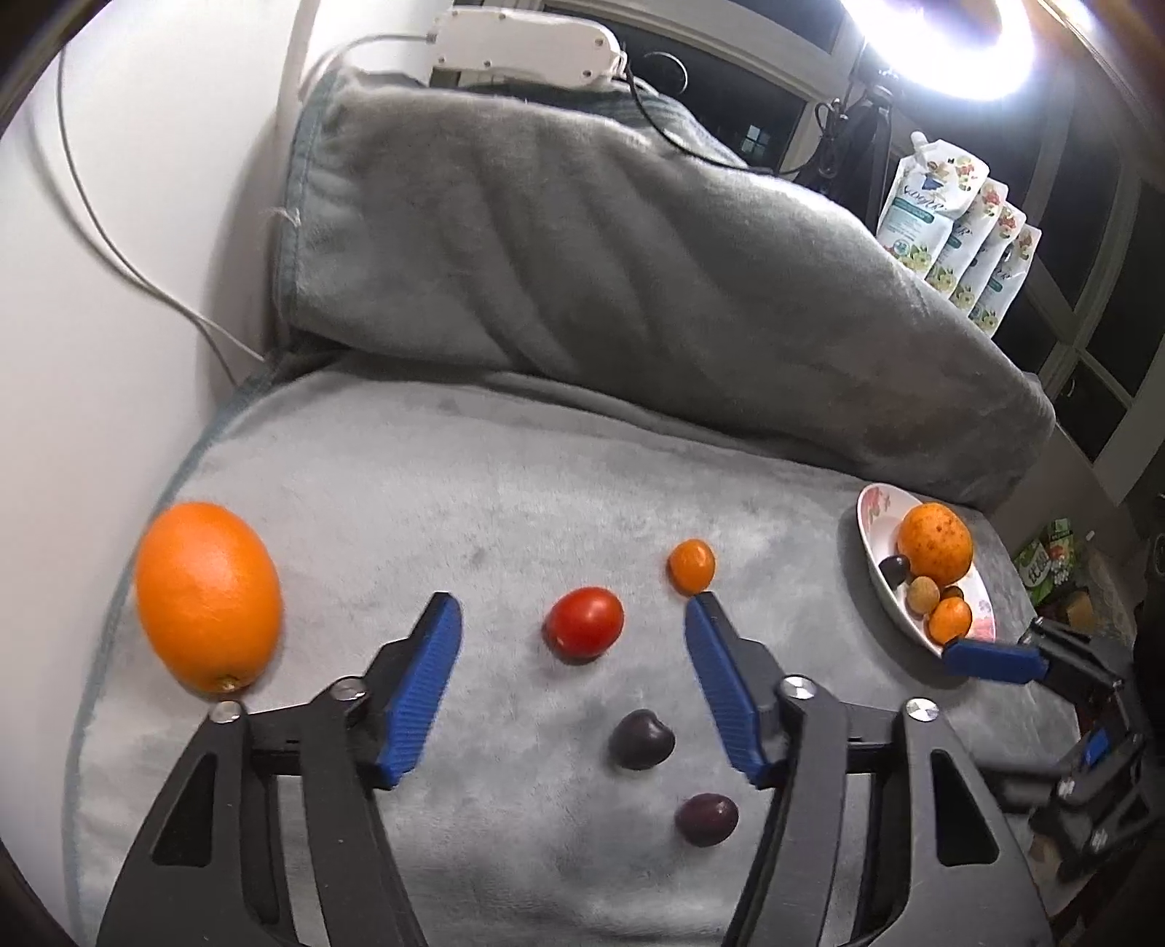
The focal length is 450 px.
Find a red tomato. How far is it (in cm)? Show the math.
Position in the image: (584, 623)
Opposite edges: (558, 650), (613, 594)
Size in pixels = √((613 − 558)² + (650 − 594)²) = 78 px
Actual size ≈ 3.3 cm
Distance = focal length × actual size / size in pixels = 450 × 3.3 / 78 = 19.0 cm
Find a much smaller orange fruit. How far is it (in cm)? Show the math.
Position in the image: (689, 564)
Opposite edges: (671, 577), (714, 555)
Size in pixels = √((714 − 671)² + (577 − 555)²) = 48 px
Actual size ≈ 2.6 cm
Distance = focal length × actual size / size in pixels = 450 × 2.6 / 48 = 24.4 cm
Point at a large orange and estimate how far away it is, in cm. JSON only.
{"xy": [204, 577], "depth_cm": 11.0}
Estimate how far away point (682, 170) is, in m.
0.201
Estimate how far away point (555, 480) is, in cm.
25.8
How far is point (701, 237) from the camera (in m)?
0.226
